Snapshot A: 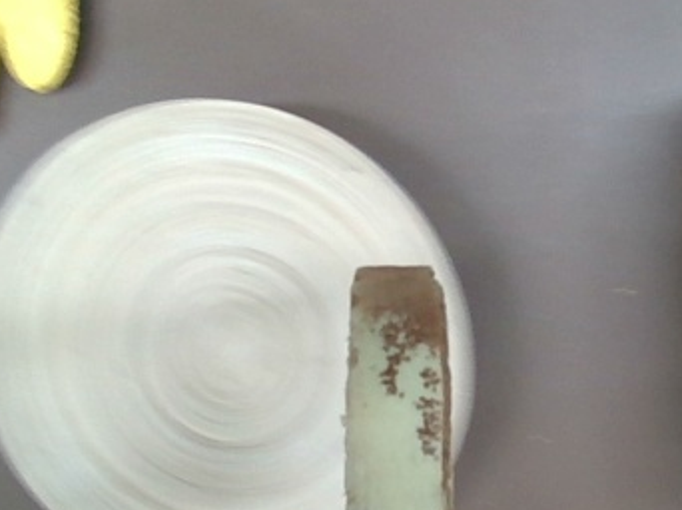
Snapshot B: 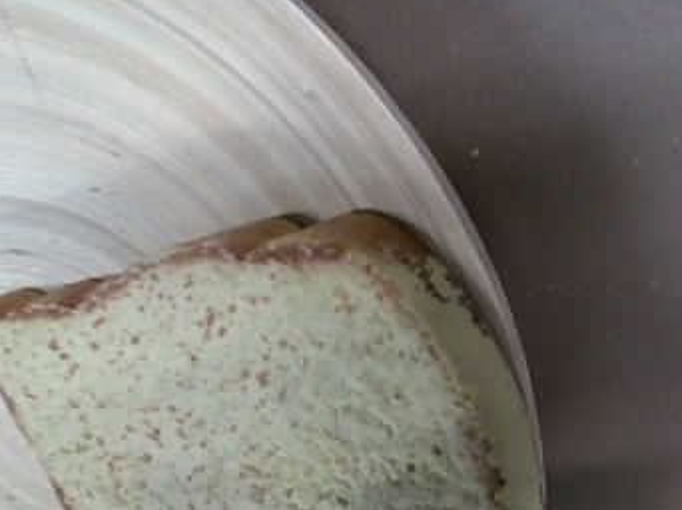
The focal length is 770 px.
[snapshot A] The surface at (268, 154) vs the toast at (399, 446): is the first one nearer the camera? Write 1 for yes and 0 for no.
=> 0
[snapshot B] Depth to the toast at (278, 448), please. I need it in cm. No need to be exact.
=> 18
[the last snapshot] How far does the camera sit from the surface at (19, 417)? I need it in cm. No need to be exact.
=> 22
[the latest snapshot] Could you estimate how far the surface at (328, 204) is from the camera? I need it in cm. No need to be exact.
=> 18
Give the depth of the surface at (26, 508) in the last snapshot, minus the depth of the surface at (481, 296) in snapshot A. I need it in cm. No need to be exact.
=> -22
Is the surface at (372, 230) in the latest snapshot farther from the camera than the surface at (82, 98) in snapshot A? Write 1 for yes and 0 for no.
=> 0
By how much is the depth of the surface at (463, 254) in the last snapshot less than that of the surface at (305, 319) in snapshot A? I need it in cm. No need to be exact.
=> 33
